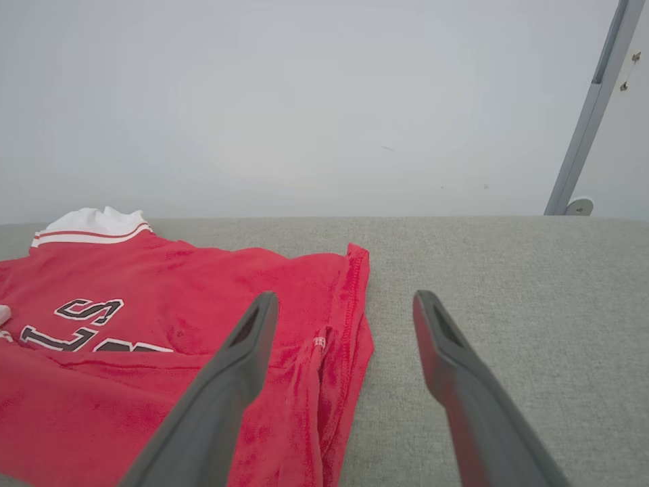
Depth-wise, the spot at <248, 459> or the spot at <238, 374>: which comes first? Answer: the spot at <238, 374>
The spot at <292, 230> closer than the spot at <422, 193>? Return a boolean. Answer: true
Please tell me the depth of the spot at <541, 312> as seen from the camera. Answer: around 25.6 cm
What depth would a depth sensor at the camera report for the spot at <500, 193>? Answer: around 51.9 cm
Does the spot at <616, 377> sit beyond the 8.8 cm mark from the camera? Return a boolean. Answer: true
